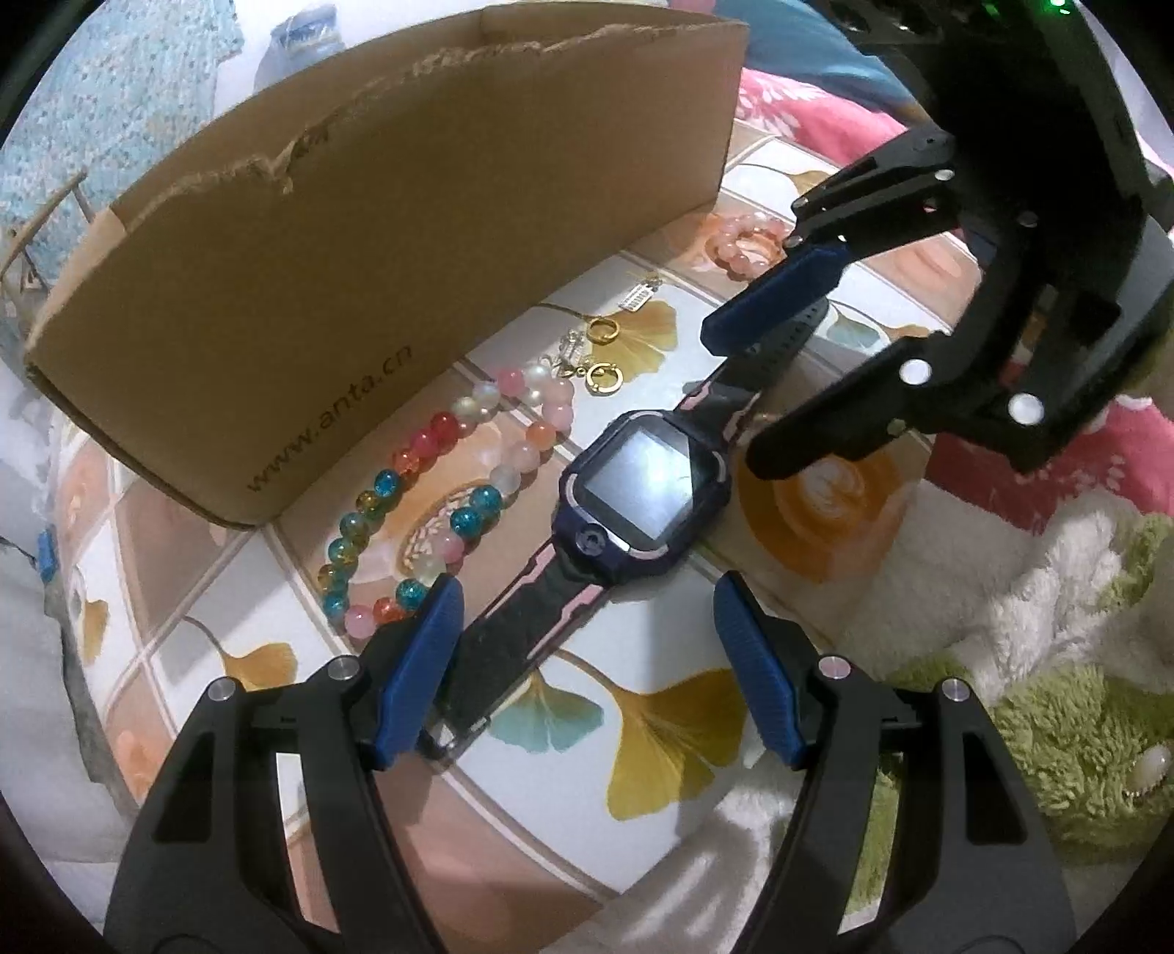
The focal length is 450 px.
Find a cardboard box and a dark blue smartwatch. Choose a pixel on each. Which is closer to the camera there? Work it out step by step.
Cardboard box: at (385, 207), depth ≈ 9.2 cm
Dark blue smartwatch: at (637, 498), depth ≈ 12.7 cm
Compare the depths: 9.2 < 12.7
Answer: cardboard box
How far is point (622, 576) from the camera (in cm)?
12.1
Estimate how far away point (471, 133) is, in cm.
9.0
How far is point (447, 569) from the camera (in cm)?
13.7
